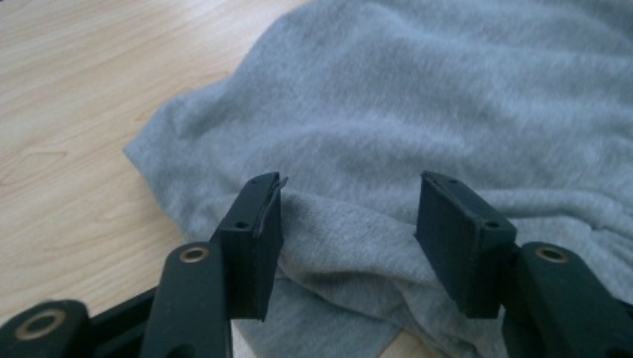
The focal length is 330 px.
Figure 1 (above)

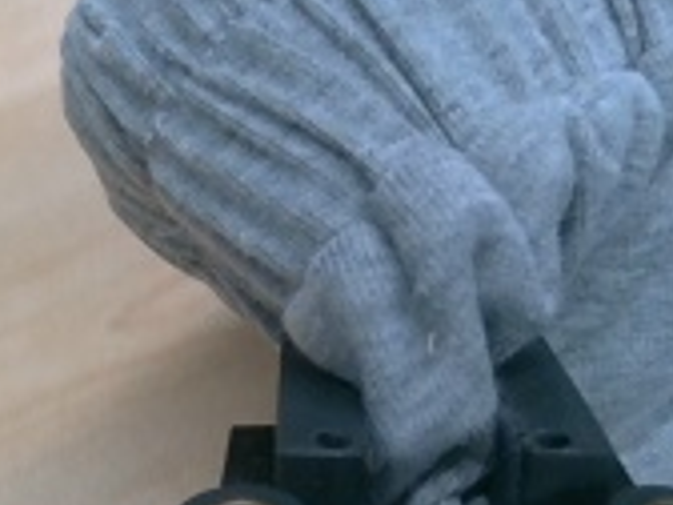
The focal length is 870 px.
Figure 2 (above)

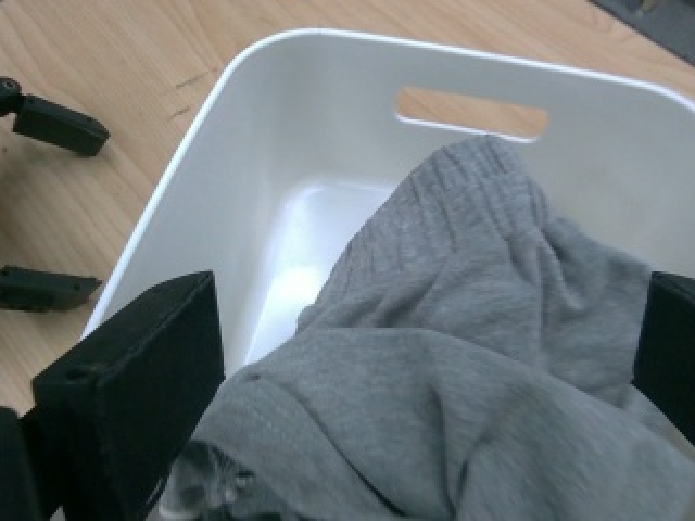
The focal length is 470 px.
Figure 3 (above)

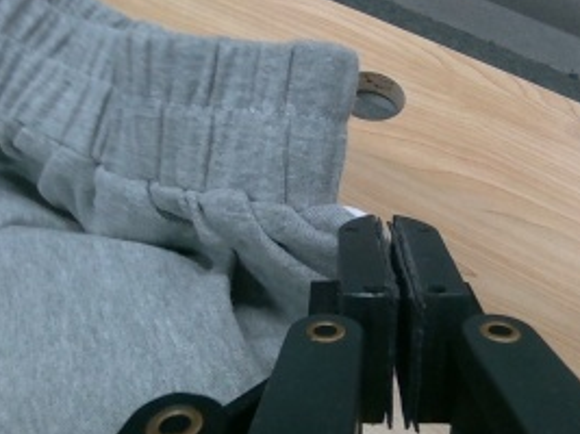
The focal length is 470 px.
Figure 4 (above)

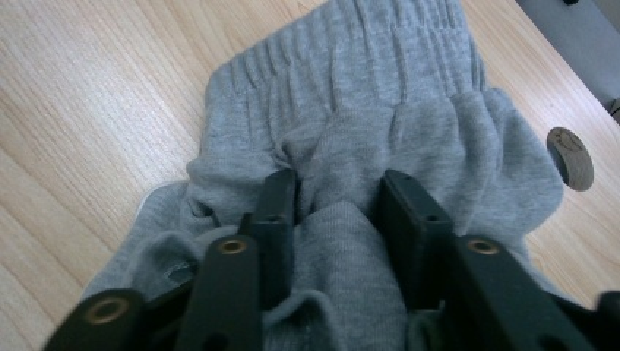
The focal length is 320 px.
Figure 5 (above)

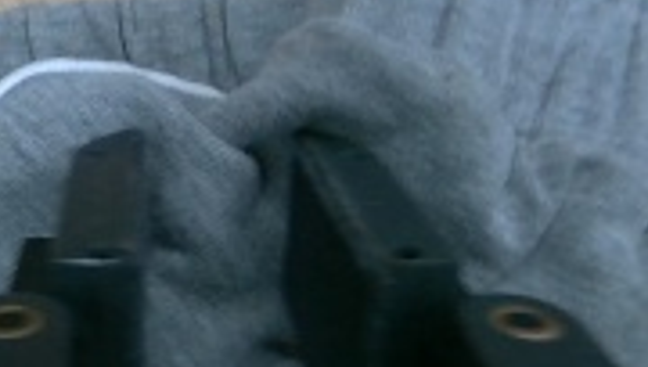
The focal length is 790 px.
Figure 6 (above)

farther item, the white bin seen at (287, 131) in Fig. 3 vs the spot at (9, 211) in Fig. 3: The spot at (9, 211) in Fig. 3.
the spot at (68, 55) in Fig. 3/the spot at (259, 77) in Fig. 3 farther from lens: The spot at (68, 55) in Fig. 3.
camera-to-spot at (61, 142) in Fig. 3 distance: 275mm.
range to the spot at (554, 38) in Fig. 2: 101mm.
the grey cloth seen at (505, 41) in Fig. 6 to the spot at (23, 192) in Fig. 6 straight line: 77mm.
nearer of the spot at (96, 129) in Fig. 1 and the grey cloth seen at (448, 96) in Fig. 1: The grey cloth seen at (448, 96) in Fig. 1.
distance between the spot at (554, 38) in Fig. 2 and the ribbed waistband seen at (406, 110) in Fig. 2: 22mm.
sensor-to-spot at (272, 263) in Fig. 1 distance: 86mm.
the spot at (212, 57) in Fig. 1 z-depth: 214mm.
